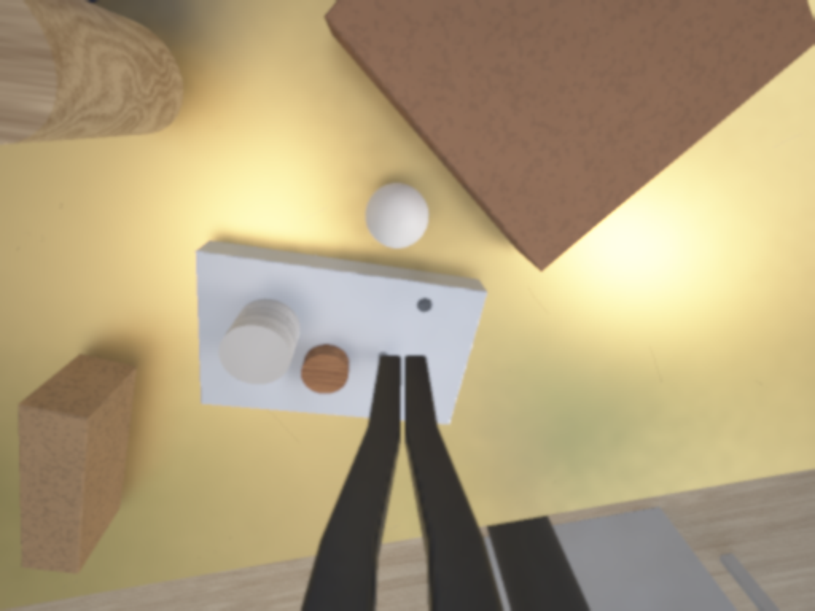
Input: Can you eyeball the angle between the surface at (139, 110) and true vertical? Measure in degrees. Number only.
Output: 0
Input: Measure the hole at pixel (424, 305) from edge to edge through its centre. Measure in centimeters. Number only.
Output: 0.8
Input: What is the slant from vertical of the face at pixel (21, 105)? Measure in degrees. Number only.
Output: 90
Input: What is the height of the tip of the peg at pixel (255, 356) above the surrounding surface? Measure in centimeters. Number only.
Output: 2.7
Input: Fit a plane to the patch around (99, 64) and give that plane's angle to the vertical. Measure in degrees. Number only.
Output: 0
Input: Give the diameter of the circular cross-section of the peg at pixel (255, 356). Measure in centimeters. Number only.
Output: 3.1
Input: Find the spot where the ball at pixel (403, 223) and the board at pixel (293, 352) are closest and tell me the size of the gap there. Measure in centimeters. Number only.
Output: 1.5
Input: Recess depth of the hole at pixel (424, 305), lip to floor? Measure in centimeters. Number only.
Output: 1.0
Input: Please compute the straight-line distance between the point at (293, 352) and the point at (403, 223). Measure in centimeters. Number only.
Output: 7.8
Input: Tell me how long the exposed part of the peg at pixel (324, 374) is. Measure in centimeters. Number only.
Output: 1.0
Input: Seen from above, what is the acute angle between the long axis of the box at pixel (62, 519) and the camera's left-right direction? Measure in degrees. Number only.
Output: 70
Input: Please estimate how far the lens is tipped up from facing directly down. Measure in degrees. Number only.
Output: 26
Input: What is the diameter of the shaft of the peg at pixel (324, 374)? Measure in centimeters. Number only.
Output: 2.4
